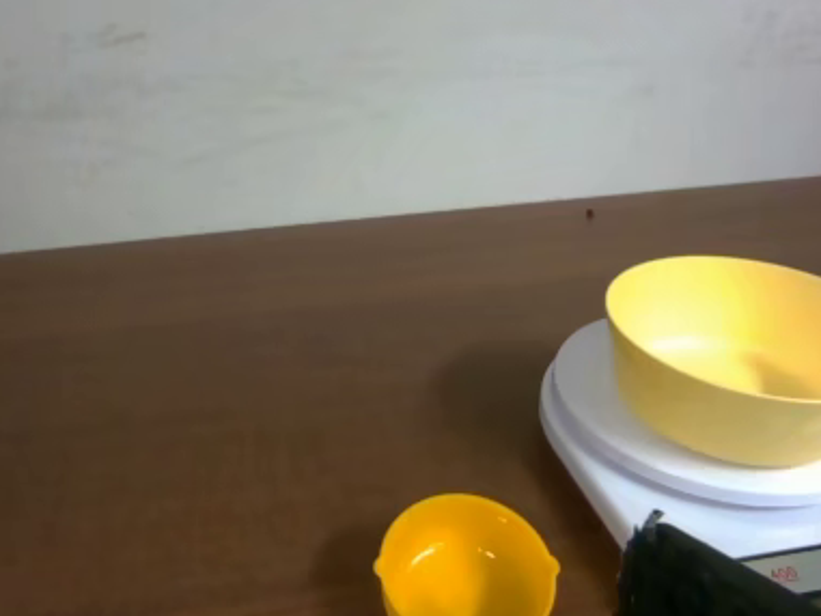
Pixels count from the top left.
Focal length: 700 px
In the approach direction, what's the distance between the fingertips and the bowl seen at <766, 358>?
23.2 cm.
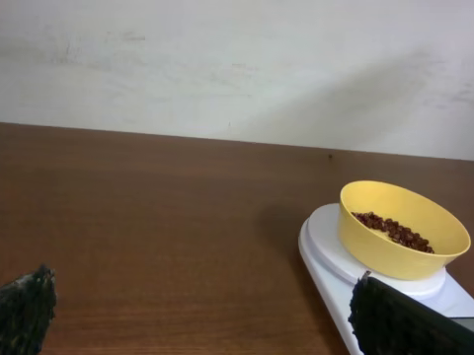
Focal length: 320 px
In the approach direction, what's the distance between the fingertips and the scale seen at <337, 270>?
17.0 cm.
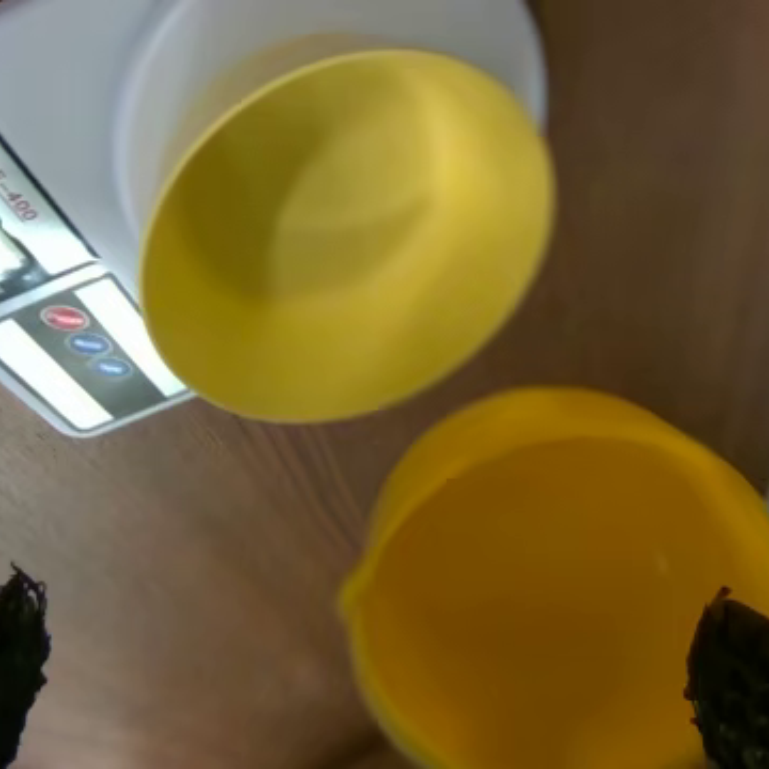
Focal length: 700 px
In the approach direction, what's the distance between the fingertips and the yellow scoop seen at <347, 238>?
16.6 cm.
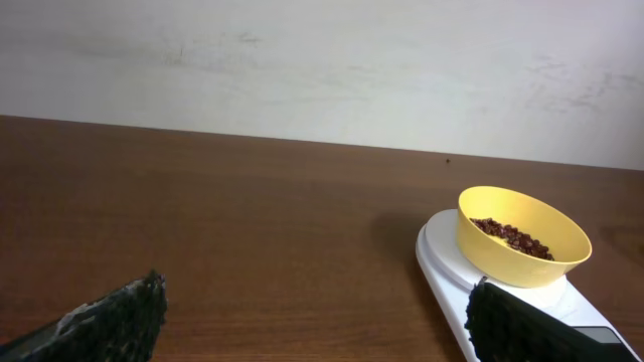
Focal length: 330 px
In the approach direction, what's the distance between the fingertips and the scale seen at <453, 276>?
17.2 cm.
